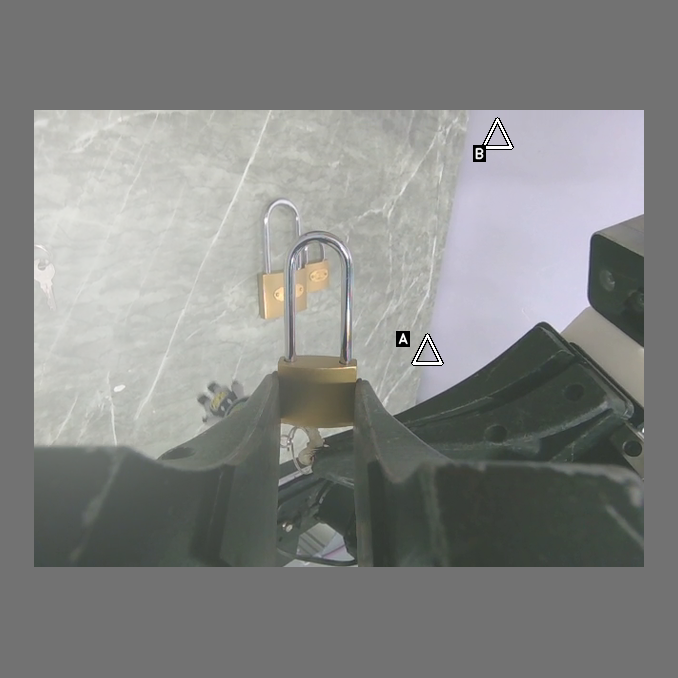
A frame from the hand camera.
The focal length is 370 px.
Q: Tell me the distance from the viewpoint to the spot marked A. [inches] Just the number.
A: 28.9
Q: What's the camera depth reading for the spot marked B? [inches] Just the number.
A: 24.2
